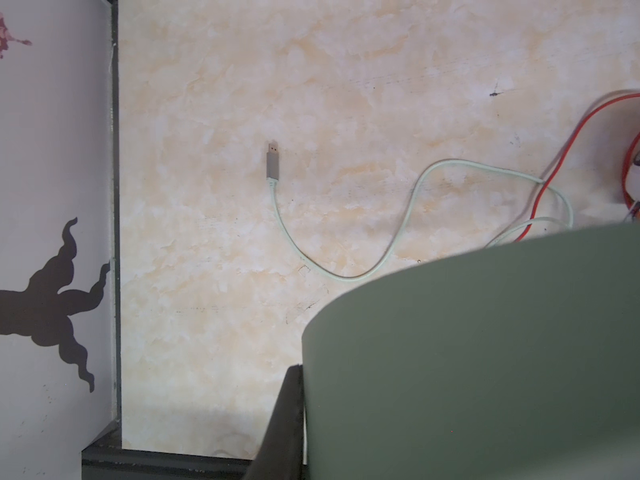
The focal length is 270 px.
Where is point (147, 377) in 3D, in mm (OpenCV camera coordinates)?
(-252, 185, 386)

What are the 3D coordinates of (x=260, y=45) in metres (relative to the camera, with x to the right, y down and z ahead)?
(-0.087, -0.262, 0.372)

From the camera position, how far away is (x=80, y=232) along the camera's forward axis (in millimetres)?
406

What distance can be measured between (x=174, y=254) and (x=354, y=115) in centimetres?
31.3

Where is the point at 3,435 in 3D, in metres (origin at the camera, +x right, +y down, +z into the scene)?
(-0.381, 0.219, 0.315)

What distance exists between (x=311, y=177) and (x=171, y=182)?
0.697ft

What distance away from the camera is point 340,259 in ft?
1.145

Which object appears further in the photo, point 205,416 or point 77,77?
point 77,77

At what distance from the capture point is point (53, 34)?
0.373 metres

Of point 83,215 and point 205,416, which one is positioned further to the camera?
point 83,215

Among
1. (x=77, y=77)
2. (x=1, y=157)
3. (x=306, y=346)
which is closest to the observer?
(x=306, y=346)

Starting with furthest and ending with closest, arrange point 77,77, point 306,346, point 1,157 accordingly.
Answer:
point 77,77
point 1,157
point 306,346

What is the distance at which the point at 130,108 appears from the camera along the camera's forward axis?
0.400 m

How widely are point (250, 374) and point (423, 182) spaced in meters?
0.323

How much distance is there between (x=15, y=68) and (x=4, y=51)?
18 millimetres

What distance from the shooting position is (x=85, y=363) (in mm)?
409

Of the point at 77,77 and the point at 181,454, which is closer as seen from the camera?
the point at 181,454

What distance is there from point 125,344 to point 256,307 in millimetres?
214

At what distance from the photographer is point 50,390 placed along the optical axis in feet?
1.194

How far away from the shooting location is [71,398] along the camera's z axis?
0.389 meters

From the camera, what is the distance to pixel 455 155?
0.331 m

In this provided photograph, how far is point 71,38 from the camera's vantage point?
1.300ft

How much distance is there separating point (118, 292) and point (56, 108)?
27.5 centimetres
